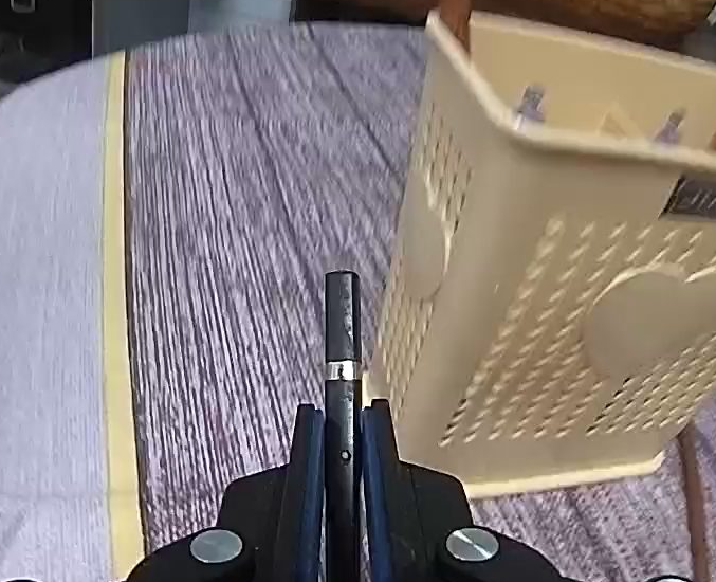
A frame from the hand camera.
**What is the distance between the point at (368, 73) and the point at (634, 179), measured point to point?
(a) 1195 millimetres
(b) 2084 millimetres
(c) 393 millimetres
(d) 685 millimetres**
c

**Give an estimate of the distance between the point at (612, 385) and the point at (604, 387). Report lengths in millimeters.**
4 millimetres.

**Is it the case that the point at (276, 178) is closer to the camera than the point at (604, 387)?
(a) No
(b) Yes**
a

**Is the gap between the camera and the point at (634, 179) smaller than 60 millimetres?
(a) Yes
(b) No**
b

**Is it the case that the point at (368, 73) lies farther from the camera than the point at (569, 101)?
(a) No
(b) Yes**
b

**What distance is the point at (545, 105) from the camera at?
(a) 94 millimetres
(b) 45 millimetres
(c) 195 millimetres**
c

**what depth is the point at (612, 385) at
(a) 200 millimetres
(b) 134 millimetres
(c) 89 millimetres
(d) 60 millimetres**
a

